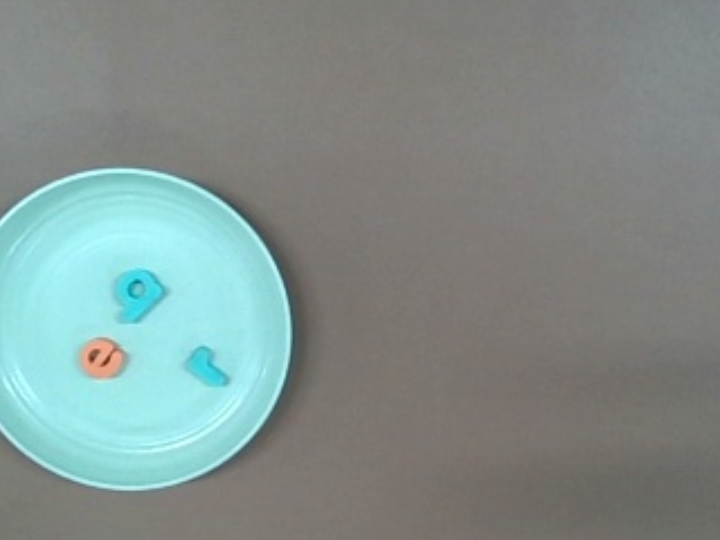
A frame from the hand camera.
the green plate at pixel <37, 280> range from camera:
53.5 cm.
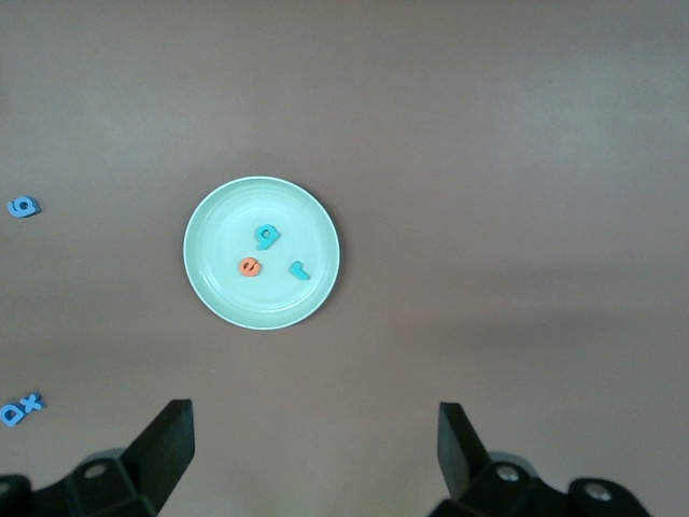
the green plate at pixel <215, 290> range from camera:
55.2 cm.
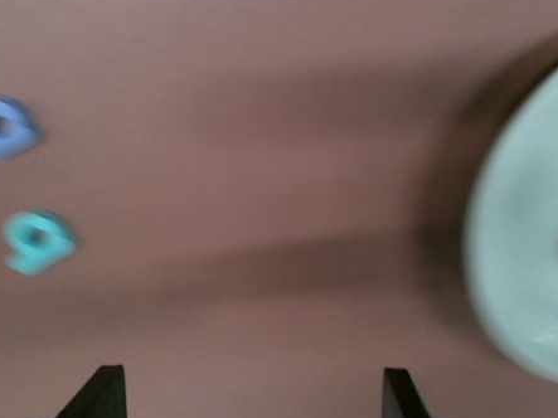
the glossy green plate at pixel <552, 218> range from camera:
24.5 cm.
